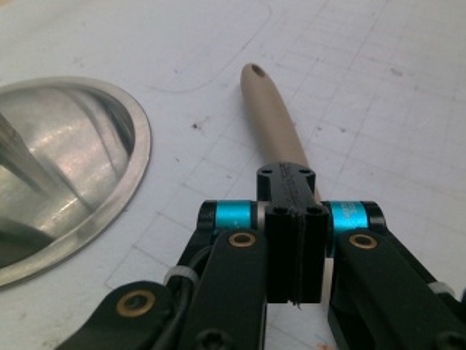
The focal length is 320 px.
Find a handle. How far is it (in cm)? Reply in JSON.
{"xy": [274, 124], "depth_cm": 17.5}
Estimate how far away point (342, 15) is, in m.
0.273
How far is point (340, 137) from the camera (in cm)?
18.8
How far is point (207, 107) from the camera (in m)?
0.205
